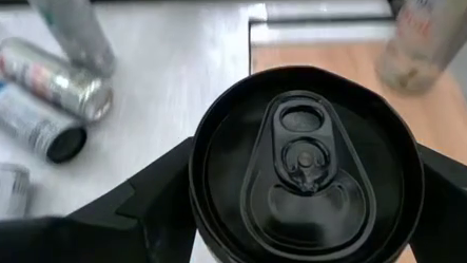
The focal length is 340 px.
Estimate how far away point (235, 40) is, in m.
0.549
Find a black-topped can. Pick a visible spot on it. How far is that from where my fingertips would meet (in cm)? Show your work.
Where the fingertips would meet: pixel (295, 157), depth ≈ 10.9 cm
Black-topped can: pixel (307, 167), depth ≈ 7.9 cm
Forward = object depth - fingertip depth = 7.9 - 10.9 = -3.0 cm
Right of the fingertips ≈ 0.0 cm
Down from the fingertips ≈ -0.3 cm
Straight-line distance = sqrt(forward^2 + right^2 + down^2) = sqrt((-3.0)^2 + 0.0^2 + (-0.3)^2) = 3.0 cm
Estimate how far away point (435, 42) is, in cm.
26.2
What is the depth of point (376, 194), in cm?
7.8
